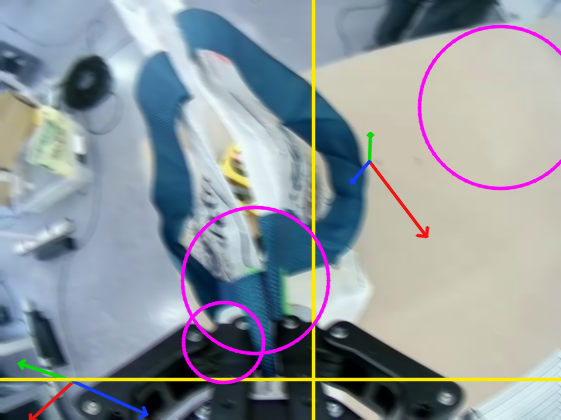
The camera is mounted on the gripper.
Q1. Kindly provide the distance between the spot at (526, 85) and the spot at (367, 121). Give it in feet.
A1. 1.1 feet

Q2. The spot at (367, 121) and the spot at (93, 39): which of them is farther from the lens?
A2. the spot at (93, 39)

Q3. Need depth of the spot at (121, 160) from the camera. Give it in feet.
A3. 4.8 feet

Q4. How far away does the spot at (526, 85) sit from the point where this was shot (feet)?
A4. 1.3 feet

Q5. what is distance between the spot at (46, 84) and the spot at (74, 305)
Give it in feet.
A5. 4.5 feet

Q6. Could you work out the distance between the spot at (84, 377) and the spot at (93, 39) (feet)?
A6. 6.7 feet

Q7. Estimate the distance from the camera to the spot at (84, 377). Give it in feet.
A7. 4.5 feet

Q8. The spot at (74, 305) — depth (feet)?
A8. 4.6 feet

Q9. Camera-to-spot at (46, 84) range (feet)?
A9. 4.9 feet

